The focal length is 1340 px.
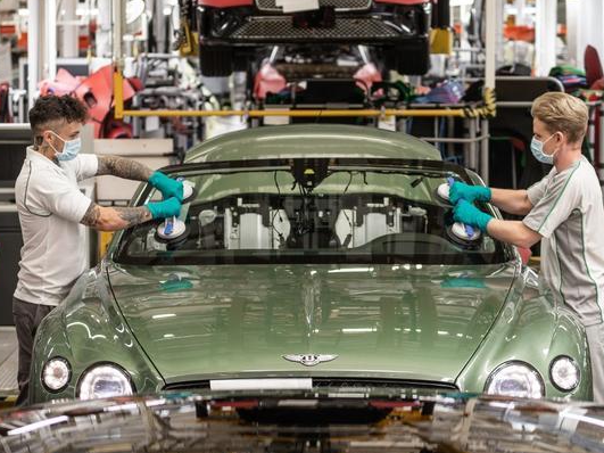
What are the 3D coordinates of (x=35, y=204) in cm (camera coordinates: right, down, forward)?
(-112, -9, 563)

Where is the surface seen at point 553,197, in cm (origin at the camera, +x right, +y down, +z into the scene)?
(97, -11, 515)

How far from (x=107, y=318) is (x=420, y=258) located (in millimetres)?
1330

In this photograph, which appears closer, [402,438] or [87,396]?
[402,438]

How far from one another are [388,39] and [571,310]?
4.26 metres

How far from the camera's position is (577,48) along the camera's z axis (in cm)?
2252

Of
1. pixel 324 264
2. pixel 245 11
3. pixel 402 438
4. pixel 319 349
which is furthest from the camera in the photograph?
pixel 245 11

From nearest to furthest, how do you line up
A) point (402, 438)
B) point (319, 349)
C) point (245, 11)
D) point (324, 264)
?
point (402, 438)
point (319, 349)
point (324, 264)
point (245, 11)

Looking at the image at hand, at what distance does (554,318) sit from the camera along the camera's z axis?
4611 mm

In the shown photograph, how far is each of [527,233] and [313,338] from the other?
1216 mm

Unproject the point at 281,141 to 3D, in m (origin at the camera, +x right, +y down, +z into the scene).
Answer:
(-0.10, -0.41, 6.50)

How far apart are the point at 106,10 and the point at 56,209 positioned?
61.1 feet

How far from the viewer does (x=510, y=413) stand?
238 cm

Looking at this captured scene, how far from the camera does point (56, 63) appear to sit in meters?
19.3

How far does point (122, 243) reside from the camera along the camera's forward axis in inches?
217

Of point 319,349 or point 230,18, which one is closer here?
point 319,349

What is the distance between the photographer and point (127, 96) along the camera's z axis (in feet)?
45.8

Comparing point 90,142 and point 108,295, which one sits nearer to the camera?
point 108,295

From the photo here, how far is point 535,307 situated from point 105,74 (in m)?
9.67

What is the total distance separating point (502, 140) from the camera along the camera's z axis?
38.1 feet

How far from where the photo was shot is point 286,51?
12.6 m

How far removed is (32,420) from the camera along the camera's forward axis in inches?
93.5

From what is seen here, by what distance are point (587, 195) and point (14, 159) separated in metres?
5.60
